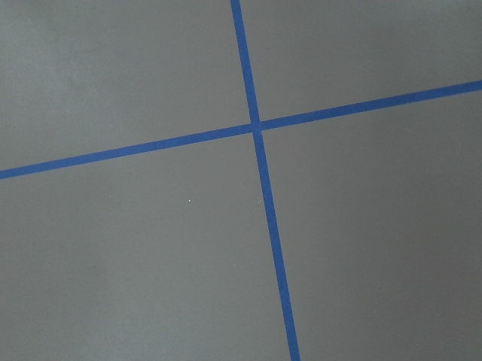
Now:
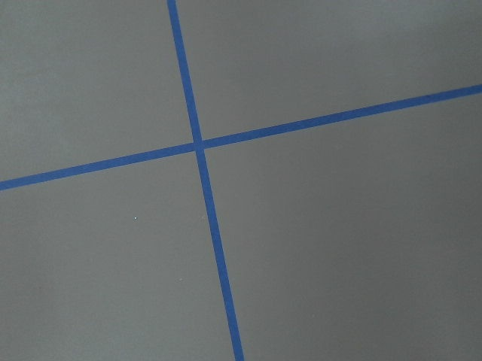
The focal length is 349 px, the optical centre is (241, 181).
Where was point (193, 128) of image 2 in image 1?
[250, 108]
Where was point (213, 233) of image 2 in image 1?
[269, 219]
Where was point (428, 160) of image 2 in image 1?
out of view
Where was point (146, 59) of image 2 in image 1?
[203, 35]
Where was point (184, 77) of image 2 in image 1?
[242, 54]
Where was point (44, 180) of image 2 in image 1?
[99, 160]
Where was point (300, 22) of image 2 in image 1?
out of view
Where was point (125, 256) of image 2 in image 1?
[178, 239]
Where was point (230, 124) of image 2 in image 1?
[290, 104]
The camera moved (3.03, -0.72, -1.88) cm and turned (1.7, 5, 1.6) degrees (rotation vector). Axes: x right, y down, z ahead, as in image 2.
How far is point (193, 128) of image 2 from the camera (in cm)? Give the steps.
Match in image 1: (250, 108)
Lens distortion: small
Without the rotation = (250, 108) rotated by (-1.7, -5, -1.6) degrees = (218, 119)
Disparity in x = 218 - 193 = 25 px
Pixels from centre = 218 - 241 = -23 px
Depth = (focal length × move right - pixels from centre × move ahead) / disparity = (349 × 3.03 - (-23) × (-1.88)) / 25 = (1057.47 - 43.24) / 25 = 1014.23 / 25 = 40.6 cm
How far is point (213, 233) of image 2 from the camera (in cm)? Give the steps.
Match in image 1: (269, 219)
Lens distortion: small
Without the rotation = (269, 219) rotated by (-1.7, -5, -1.6) degrees = (240, 229)
Disparity in x = 240 - 213 = 27 px
Pixels from centre = 240 - 241 = -1 px
Depth = (focal length × move right - pixels from centre × move ahead) / disparity = (349 × 3.03 - (-1) × (-1.88)) / 27 = (1057.47 - 1.88) / 27 = 1055.59 / 27 = 39.1 cm
